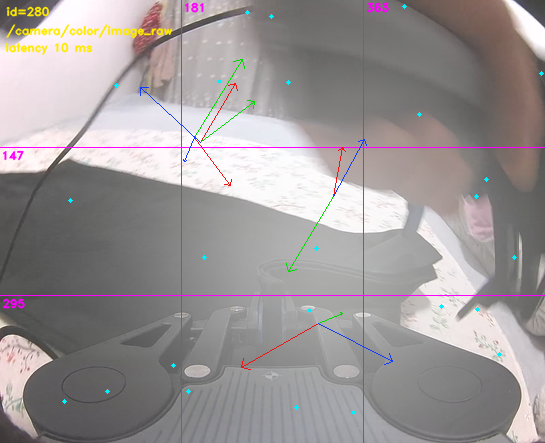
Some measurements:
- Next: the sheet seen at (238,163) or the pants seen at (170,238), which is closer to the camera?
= pants
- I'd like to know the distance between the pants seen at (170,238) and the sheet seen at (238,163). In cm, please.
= 27.4
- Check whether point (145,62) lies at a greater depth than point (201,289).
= Yes.
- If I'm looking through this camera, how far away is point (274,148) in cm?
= 61.8
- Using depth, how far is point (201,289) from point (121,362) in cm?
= 13.5
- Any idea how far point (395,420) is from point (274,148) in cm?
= 63.5
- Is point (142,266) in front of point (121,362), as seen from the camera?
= No.
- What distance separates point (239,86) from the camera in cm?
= 199.3
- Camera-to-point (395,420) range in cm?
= 3.9
